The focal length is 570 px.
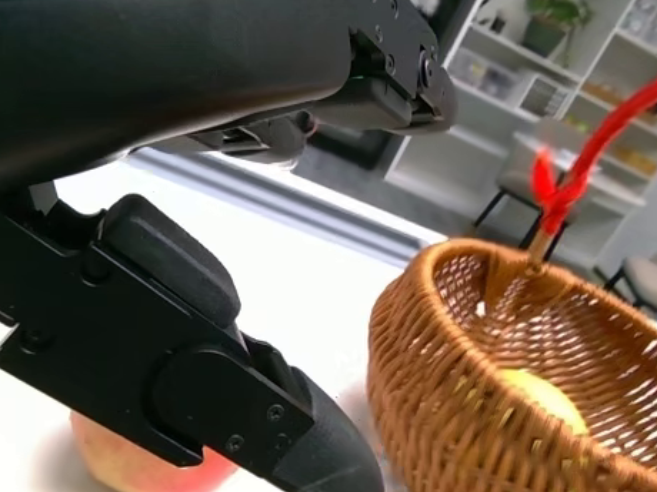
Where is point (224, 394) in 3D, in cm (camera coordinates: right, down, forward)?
(-1.7, 2.4, 9.4)

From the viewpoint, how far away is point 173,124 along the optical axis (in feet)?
0.234

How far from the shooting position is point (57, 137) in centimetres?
6.2

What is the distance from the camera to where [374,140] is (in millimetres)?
3616

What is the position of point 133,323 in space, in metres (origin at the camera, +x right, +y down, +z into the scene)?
(-0.030, 0.012, 0.088)

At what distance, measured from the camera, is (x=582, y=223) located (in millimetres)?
3777

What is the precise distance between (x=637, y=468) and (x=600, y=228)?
401.7 centimetres

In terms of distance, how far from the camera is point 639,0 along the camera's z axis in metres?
3.334

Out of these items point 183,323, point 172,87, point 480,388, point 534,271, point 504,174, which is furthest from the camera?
point 504,174

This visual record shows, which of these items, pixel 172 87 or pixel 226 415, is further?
pixel 226 415

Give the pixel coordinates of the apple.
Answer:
(150,467)

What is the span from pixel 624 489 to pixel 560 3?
3.854m

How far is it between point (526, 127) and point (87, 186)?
3489mm

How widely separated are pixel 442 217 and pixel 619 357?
3.144 m

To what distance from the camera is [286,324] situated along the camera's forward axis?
337mm

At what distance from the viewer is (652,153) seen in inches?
141.34

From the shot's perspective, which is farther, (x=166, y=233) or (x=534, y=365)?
(x=534, y=365)

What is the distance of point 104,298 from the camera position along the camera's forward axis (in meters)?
0.086
